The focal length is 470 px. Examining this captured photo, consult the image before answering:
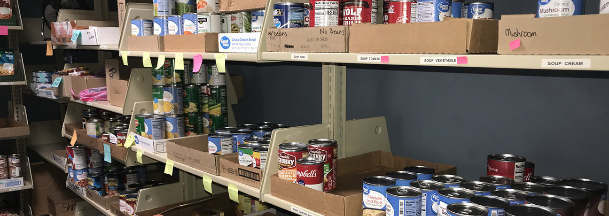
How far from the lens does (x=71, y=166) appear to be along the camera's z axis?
3.54m

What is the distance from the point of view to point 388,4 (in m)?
1.38

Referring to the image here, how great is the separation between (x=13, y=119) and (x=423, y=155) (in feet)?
11.8

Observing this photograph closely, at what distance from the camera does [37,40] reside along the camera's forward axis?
4062 millimetres

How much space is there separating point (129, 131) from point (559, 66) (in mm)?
2350

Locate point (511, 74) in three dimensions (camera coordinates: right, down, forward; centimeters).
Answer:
(80, -13, 179)

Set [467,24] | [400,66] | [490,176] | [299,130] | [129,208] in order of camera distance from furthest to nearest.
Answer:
[129,208] > [400,66] > [299,130] > [490,176] > [467,24]

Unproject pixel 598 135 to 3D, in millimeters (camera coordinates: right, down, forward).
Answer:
(1009, 96, 1595)

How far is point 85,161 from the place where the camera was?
349 centimetres

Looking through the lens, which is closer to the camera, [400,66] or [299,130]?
[299,130]

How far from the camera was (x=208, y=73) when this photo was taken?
99.9 inches

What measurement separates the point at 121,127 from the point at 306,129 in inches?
61.9

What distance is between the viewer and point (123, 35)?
2699 mm

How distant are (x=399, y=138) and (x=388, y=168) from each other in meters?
0.27

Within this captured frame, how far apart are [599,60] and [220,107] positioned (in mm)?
1865

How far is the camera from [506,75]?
1803 mm

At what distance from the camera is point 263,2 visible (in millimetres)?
1816

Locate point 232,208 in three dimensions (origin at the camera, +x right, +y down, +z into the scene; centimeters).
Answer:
(-43, 60, 276)

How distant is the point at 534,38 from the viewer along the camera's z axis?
3.40ft

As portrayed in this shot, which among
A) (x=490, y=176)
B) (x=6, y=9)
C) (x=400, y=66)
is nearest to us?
(x=490, y=176)

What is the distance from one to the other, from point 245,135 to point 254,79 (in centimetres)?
113

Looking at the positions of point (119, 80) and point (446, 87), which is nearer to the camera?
point (446, 87)

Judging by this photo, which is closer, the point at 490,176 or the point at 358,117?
the point at 490,176
